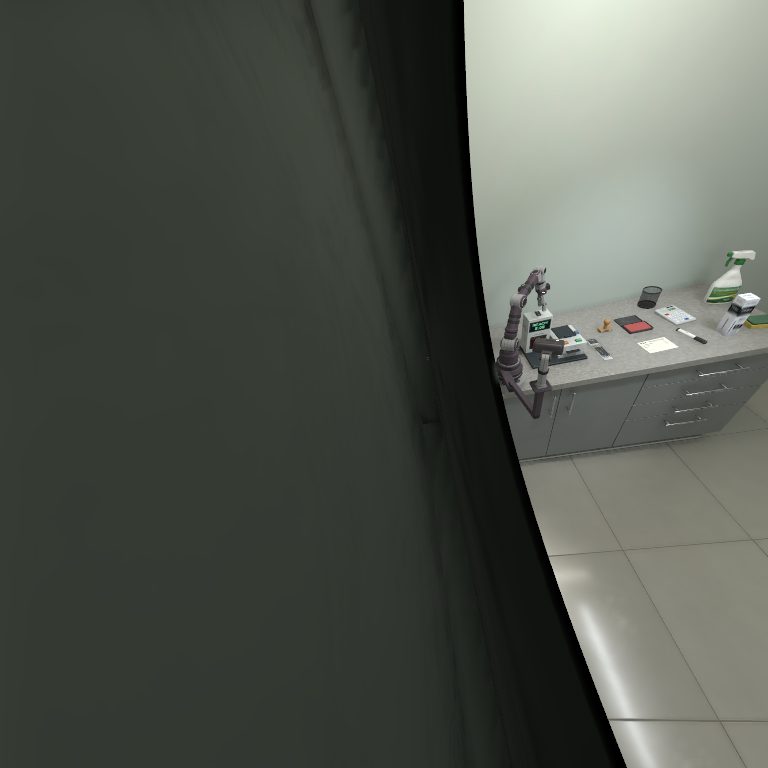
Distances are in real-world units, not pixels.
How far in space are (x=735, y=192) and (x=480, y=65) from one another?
1.37 metres

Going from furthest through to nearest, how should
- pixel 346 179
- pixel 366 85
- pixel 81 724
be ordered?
pixel 366 85 > pixel 346 179 > pixel 81 724

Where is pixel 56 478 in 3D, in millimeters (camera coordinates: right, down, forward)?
(-133, 39, 114)

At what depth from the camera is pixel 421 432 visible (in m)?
2.14

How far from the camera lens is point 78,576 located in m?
0.11

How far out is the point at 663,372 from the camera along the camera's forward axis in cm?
137.3

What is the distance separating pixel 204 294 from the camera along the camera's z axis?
0.699ft

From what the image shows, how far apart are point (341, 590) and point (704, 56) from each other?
6.737 ft

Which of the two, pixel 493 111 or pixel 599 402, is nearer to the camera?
pixel 493 111

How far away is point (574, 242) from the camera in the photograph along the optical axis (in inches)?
58.17

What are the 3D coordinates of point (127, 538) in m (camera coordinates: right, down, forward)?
(-0.123, 0.074, 0.134)

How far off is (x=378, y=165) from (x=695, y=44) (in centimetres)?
121.6

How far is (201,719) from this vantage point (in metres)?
0.15

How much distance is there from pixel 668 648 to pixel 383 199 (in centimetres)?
245.2

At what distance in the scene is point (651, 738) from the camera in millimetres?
1112

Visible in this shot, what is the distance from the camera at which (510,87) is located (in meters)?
1.09

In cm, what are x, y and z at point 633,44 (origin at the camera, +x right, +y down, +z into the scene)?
(91.2, -124.1, 101.9)

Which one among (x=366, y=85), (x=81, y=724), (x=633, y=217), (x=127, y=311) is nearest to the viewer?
(x=81, y=724)

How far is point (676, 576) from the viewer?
1416mm

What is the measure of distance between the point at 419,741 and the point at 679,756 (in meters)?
1.41

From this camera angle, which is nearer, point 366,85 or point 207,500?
point 207,500

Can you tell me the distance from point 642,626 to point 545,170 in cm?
218.4

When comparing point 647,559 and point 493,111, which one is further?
point 647,559
